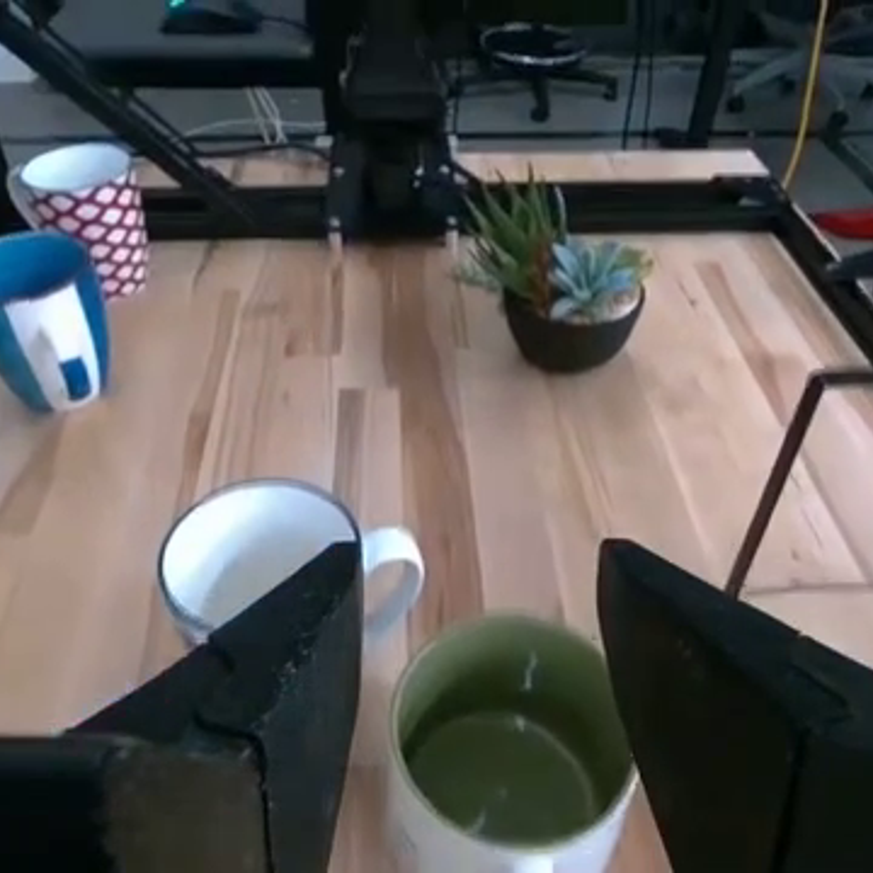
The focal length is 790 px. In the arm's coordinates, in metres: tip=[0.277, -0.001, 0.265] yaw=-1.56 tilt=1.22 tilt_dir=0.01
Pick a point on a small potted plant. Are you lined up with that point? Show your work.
Small potted plant: pixel (568, 282)
Where the gripper would land if lowered straight down: below the image
Offset right in the image: about 0.095 m
Offset up in the image: about 0.393 m
Image right, in the arm's axes = (cos(yaw), sin(yaw)) = (cos(-1.56), sin(-1.56)) = (0.011, -1.000)
Image up, in the arm's axes = (-sin(yaw), cos(yaw)) = (1.000, 0.011)
Move = offset right * image right + offset up * image up = 0.095 * (0.011, -1.000) + 0.393 * (1.000, 0.011) = (0.394, -0.091) m
New position = tip + move = (0.277, -0.001) + (0.394, -0.091) = (0.671, -0.092) m
Distance to move = sqrt(0.394^2 + (-0.091)^2) = 0.404 m
Lined up (within 0.02 m)? 0.404 >= 0.02, so no
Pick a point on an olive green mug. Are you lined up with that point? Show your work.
Olive green mug: pixel (508, 748)
Where the gripper would land if lowered straight down: below the image
Offset right in the image: about 0.036 m
Offset up in the image: about 0.116 m
Image right, in the arm's axes = (cos(yaw), sin(yaw)) = (cos(-1.56), sin(-1.56)) = (0.011, -1.000)
Image up, in the arm's axes = (-sin(yaw), cos(yaw)) = (1.000, 0.011)
Move = offset right * image right + offset up * image up = 0.036 * (0.011, -1.000) + 0.116 * (1.000, 0.011) = (0.116, -0.035) m
New position = tip + move = (0.277, -0.001) + (0.116, -0.035) = (0.393, -0.036) m
Distance to move = sqrt(0.116^2 + (-0.035)^2) = 0.121 m
Lined up (within 0.02 m)? 0.121 >= 0.02, so no
